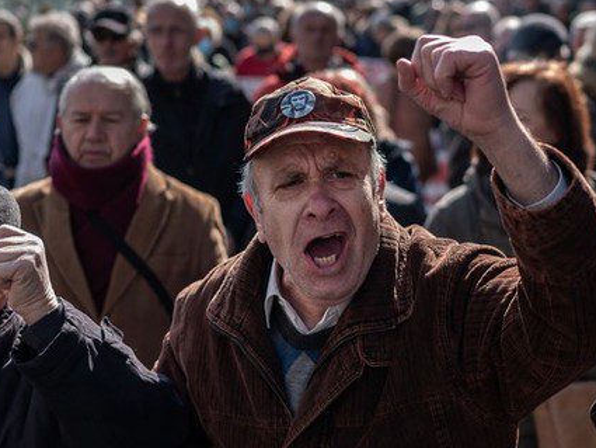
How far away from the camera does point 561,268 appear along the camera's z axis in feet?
8.28

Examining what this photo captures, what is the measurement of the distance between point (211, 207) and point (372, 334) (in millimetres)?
2407

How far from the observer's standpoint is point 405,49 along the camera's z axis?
10.4m

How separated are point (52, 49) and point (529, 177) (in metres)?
6.27

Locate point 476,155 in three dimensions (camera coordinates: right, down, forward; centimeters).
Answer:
(59, -23, 527)

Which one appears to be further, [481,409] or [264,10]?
[264,10]

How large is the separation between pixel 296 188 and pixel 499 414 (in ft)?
1.84

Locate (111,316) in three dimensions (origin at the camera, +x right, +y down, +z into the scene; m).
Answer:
(-0.58, 0.29, 4.94)

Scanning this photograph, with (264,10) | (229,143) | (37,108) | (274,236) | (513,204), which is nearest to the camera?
(513,204)

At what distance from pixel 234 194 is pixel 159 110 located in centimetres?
68

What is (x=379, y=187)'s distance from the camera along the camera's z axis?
120 inches

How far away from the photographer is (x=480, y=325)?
285 cm

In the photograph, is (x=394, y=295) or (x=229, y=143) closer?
(x=394, y=295)

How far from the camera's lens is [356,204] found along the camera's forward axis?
2.93 metres

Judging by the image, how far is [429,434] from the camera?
2907mm

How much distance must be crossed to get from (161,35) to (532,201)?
16.6 ft

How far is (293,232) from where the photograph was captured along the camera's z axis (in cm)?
293

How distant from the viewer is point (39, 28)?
8535mm

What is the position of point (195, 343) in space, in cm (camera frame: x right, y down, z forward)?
(-20, 23, 312)

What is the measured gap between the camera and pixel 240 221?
21.2 ft

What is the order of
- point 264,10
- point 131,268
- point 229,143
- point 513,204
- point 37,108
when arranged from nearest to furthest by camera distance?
point 513,204 → point 131,268 → point 229,143 → point 37,108 → point 264,10

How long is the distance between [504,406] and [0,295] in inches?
45.1
